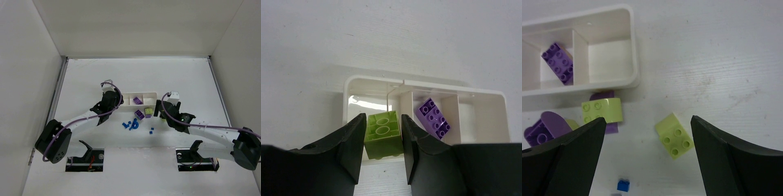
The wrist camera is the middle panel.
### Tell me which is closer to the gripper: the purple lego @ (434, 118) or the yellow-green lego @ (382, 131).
The yellow-green lego

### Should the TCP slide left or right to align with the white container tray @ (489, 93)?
Right

